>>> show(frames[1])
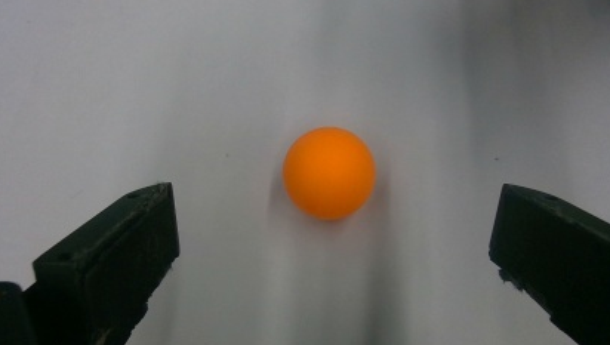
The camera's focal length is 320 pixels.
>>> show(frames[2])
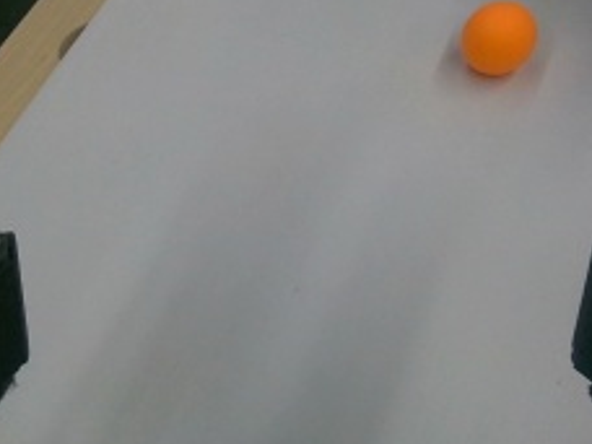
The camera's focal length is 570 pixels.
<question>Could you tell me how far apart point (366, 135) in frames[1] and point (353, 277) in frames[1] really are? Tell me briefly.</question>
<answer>7.2 cm</answer>
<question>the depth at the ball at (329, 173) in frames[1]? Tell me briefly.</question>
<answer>Close to 12.7 cm.</answer>
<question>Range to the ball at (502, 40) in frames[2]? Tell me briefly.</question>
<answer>Estimated at 31.5 cm.</answer>
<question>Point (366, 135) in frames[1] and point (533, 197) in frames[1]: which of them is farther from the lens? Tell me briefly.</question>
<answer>Point (366, 135) in frames[1] is the farther one.</answer>
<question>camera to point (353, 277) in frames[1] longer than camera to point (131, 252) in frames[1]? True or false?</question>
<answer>true</answer>
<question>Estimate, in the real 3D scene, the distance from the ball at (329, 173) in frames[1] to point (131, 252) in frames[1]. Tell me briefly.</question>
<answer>~7.7 cm</answer>
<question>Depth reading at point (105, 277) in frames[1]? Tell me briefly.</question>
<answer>Close to 6.0 cm.</answer>
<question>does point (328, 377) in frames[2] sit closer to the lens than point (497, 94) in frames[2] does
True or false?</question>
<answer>true</answer>
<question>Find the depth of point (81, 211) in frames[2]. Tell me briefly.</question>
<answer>It's roughly 34.9 cm from the lens.</answer>
